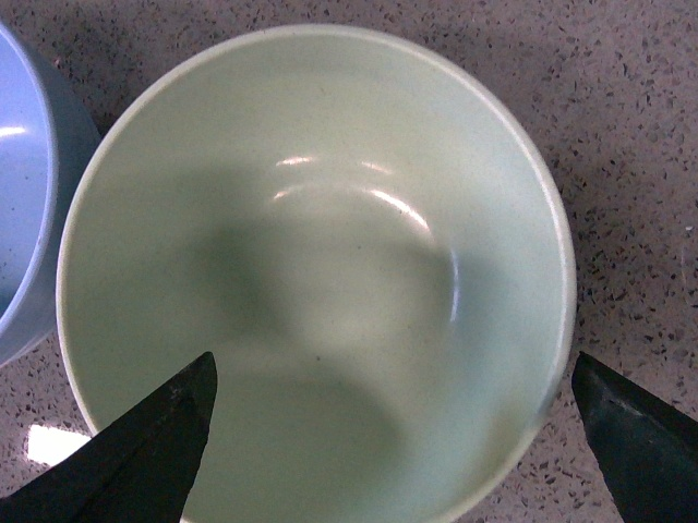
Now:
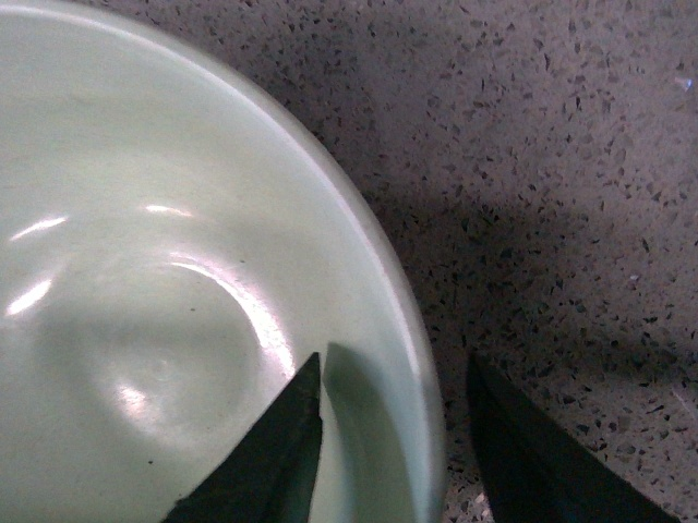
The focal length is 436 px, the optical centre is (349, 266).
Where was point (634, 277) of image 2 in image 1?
[688, 228]
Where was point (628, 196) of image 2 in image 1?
[685, 169]
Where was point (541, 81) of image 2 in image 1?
[620, 83]
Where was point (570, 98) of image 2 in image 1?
[642, 96]
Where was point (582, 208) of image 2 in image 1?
[650, 177]
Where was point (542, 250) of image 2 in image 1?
[619, 208]
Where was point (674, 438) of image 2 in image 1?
out of view
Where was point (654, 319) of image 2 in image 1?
out of view
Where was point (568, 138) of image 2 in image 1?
[640, 126]
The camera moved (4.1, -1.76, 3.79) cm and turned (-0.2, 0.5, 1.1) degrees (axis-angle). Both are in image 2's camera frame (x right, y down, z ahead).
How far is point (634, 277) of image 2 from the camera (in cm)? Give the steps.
In image 1: (688, 228)
Lens distortion: small
With the camera's turn undone = (688, 228) rotated by (0.2, -0.5, -1.1) degrees = (681, 220)
Parallax in y = 220 - 277 = -57 px
Pixels from centre = 220 - 266 = -46 px
Depth = (focal length * move down - pixels from centre * move ahead) / parallax = (436 * (-1.76) - (-46) * 3.79) / (-57) = (-767.36 - (-174.34)) / (-57) = -593.02 / (-57) = 10.4 cm
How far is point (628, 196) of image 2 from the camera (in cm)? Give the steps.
In image 1: (685, 169)
Lens distortion: small
With the camera's turn undone = (685, 169) rotated by (0.2, -0.5, -1.1) degrees = (677, 162)
Parallax in x = 677 - 628 = 49 px
Pixels from centre = 677 - 349 = 328 px
Depth = (focal length * move right - pixels from centre * move ahead) / parallax = (436 * 4.1 - 328 * 3.79) / 49 = (1787.6 - 1243.12) / 49 = 544.48 / 49 = 11.1 cm
